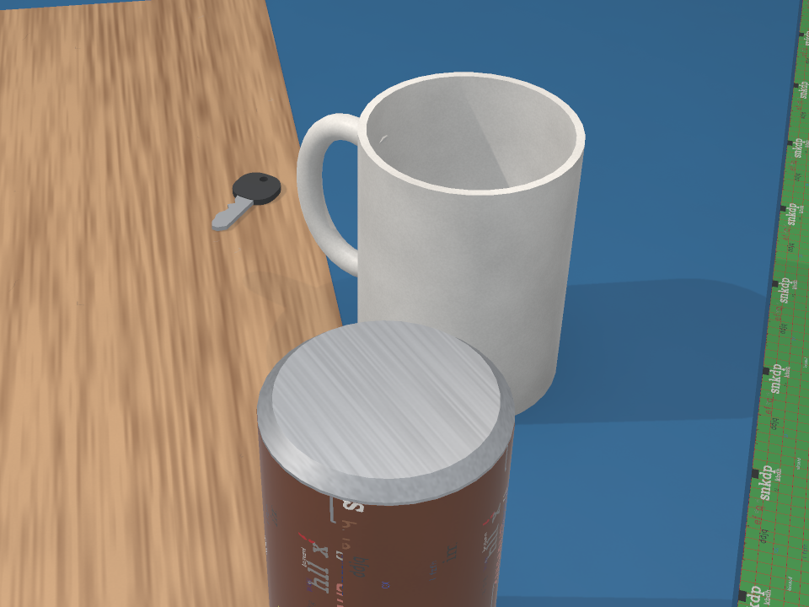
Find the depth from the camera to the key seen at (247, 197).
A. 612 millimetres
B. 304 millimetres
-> A
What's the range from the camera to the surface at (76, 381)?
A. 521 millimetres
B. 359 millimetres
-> A
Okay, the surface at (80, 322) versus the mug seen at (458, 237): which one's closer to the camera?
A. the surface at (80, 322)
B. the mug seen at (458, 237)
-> B
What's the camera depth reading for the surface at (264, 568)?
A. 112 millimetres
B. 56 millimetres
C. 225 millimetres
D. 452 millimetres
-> D
